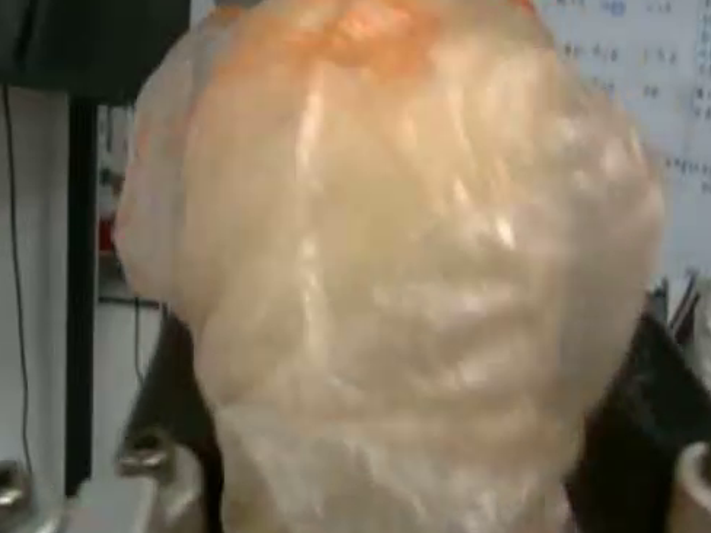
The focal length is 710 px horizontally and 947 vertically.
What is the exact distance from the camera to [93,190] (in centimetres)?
134.0

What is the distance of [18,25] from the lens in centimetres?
79.2

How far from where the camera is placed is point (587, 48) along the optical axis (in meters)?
2.631

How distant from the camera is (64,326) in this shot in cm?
137.8

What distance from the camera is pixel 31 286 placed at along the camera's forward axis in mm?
1241

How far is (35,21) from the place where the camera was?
0.828 m

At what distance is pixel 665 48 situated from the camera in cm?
262.2

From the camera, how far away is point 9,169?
113.9cm

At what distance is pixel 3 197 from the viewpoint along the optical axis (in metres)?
1.130
